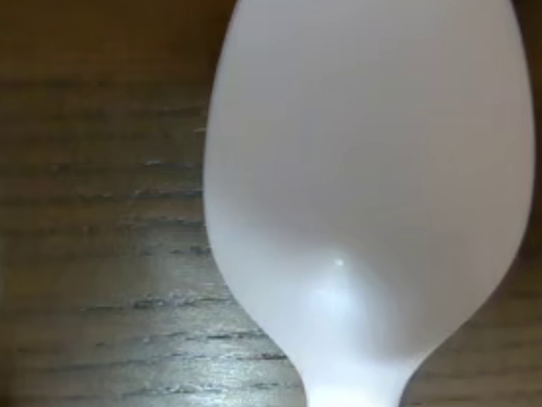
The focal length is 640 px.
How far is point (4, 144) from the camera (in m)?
0.072
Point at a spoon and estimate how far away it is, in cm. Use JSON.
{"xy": [368, 148], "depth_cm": 6.2}
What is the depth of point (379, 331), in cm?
7.1
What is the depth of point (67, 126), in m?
0.071
